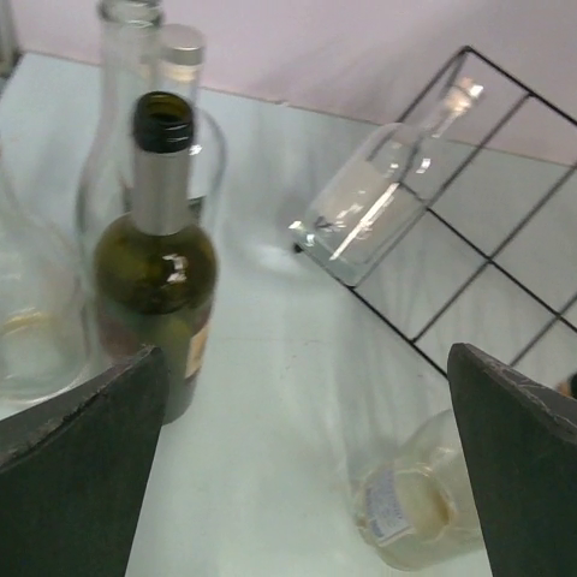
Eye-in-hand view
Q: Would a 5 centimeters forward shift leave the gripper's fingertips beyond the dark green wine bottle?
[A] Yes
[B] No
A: B
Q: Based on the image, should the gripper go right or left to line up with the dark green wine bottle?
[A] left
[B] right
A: A
